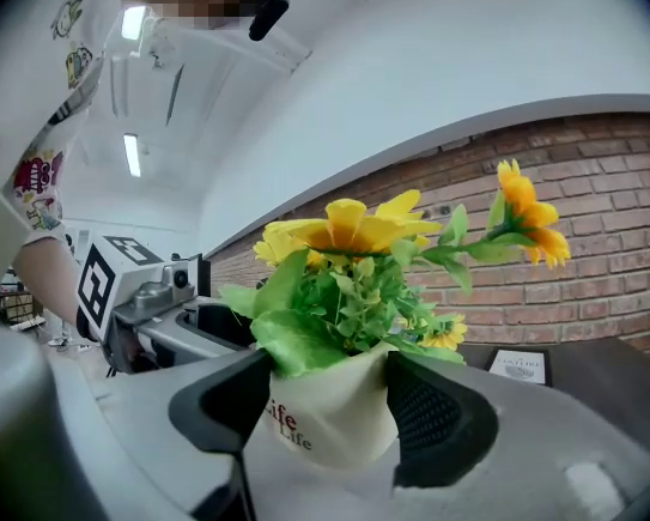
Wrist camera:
Work out how far the spot at (237, 240) is from the camera's viewpoint. Report lengths in millimeters.
=> 1843mm
Camera distance of the spot at (303, 265)? Report lengths in millimeters.
=> 100mm
How far apart, point to point, are the spot at (237, 240) and the spot at (330, 116)? Report lengths in millimeters.
=> 1534mm
Tell me if the spot at (159, 313) is beyond 60mm from the camera.
=> yes
Tell me the distance from the viewpoint to the spot at (330, 116). Report lengths in millimeters.
=> 767mm
Can you tell how much farther the camera is from the spot at (339, 137) than from the spot at (284, 329)? Report lengths in millimeters.
=> 629mm
Tell me how far it is between the spot at (284, 329) and the spot at (159, 313). Report lengths in millimeters.
=> 120mm
Guess how far the spot at (448, 376) is from the lens. Report lengths in millimeters.
=> 51mm
